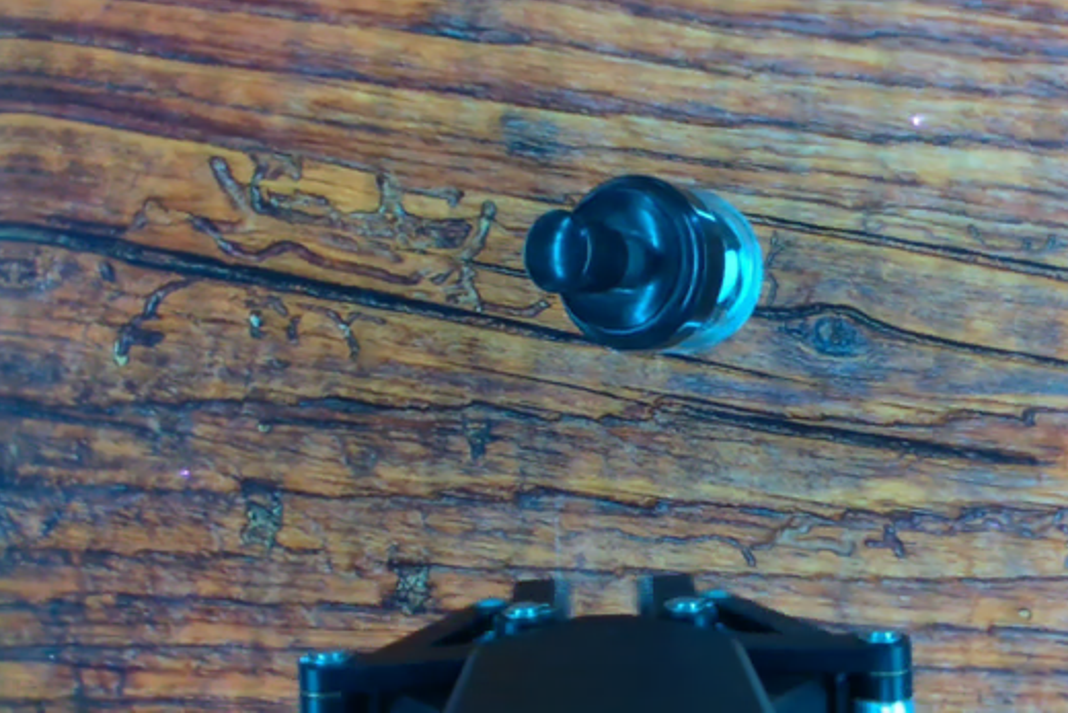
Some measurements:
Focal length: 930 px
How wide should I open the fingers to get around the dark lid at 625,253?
about 2.4in
